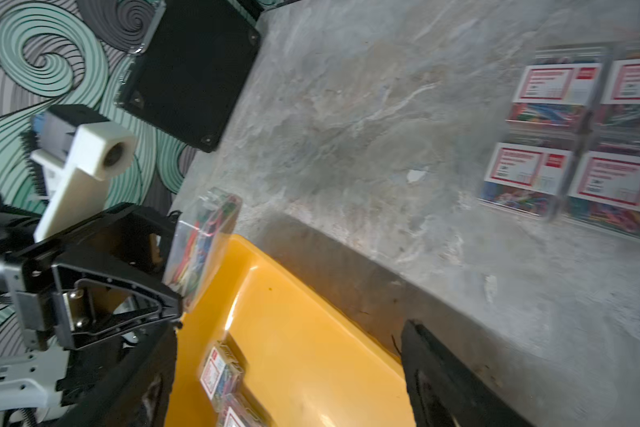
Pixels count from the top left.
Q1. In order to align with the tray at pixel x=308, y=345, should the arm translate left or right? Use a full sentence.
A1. From the hand's current position, the tray at pixel x=308, y=345 is to the right.

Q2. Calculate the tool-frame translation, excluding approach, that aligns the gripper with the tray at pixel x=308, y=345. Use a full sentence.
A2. To line the gripper up with the tray at pixel x=308, y=345 in its own frame, it should move 27 millimeters right and 211 millimeters down.

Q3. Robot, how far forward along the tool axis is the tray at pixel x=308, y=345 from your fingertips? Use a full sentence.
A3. Ignoring sideways offset, the tray at pixel x=308, y=345 is ahead of the fingertips along the gripper's axis by 141 millimeters.

